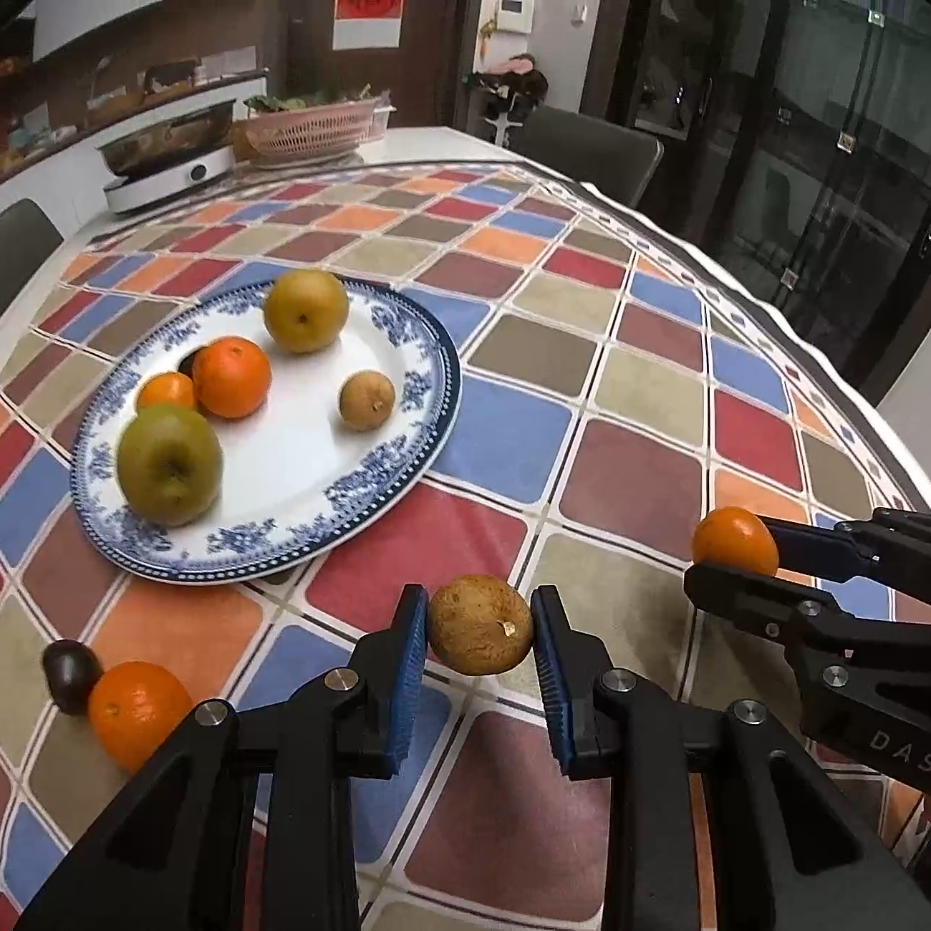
1. Moving straight from the camera at a steady speed, which of the small brown fruit at <368, 399> or the brown round fruit at <481, 625> would be reached later?
the small brown fruit
2. Reading the picture as a north-up map, is the small brown fruit at <368, 399> further south than the brown round fruit at <481, 625>?
no
